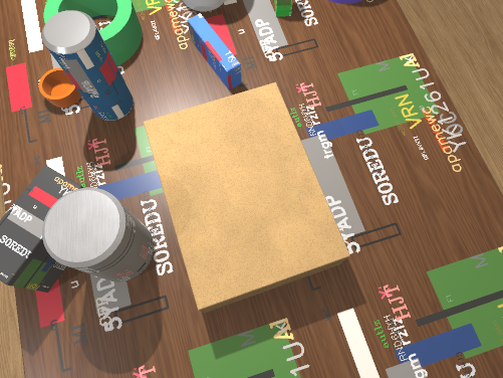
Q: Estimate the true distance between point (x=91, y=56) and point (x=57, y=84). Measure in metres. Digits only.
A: 0.156
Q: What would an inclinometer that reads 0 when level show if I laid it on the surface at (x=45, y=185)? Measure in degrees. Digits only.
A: 0
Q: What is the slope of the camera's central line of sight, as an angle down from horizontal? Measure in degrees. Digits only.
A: 70
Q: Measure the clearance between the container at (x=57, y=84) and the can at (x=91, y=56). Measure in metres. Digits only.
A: 0.017
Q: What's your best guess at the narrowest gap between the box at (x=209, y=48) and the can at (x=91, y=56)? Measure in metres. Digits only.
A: 0.110
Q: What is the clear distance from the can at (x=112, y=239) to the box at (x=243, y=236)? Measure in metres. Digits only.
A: 0.032
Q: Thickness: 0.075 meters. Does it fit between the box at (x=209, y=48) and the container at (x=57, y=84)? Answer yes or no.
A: Yes.
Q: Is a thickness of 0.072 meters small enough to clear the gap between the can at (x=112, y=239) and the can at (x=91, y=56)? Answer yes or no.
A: Yes.
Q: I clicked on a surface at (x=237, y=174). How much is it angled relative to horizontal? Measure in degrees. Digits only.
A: 0
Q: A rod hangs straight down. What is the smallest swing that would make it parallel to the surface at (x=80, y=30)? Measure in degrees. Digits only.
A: 90
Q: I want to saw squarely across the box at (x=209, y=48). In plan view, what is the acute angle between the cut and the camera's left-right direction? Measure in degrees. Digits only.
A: 33
